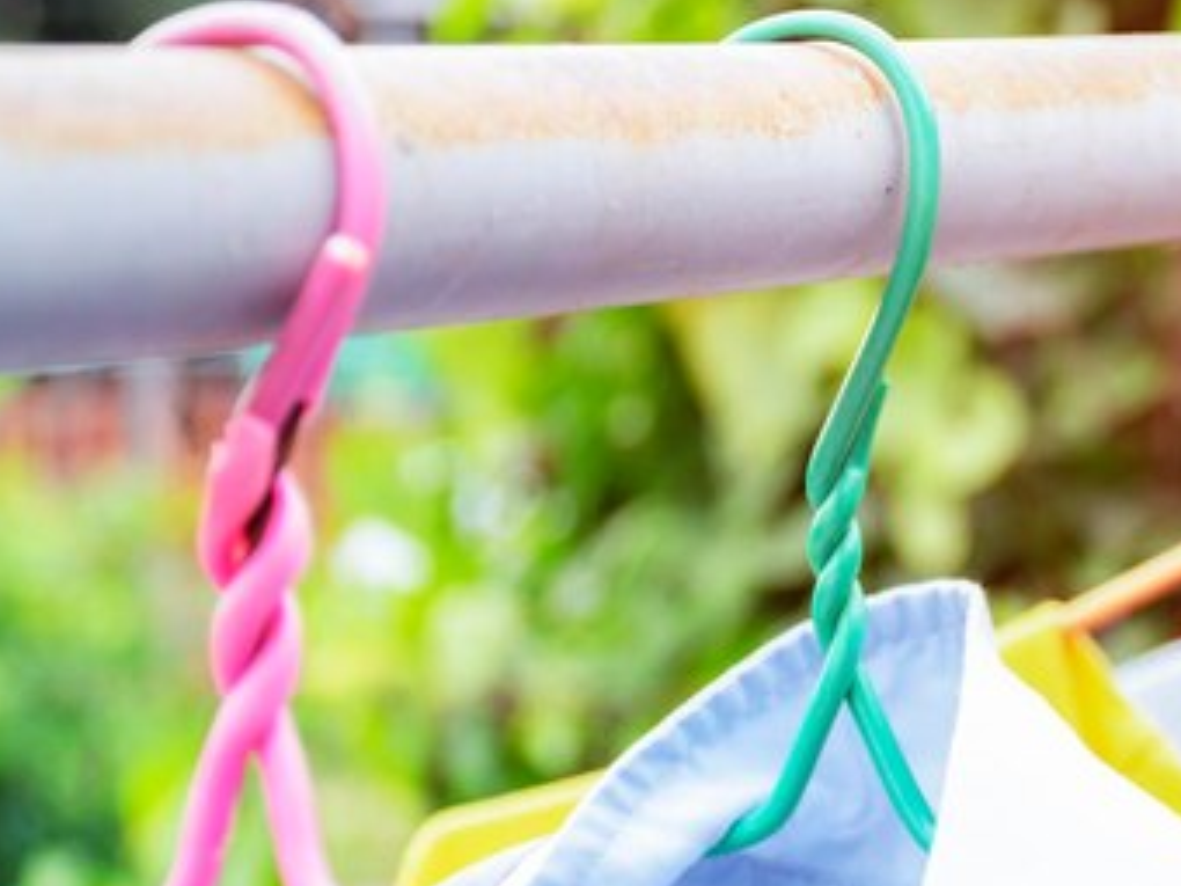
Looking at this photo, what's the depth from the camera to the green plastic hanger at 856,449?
23.8 inches.

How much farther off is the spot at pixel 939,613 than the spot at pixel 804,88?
4.3 inches.

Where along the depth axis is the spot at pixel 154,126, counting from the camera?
19.8 inches.

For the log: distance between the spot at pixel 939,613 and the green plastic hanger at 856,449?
3.6 inches.

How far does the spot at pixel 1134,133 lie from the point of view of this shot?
25.0 inches.

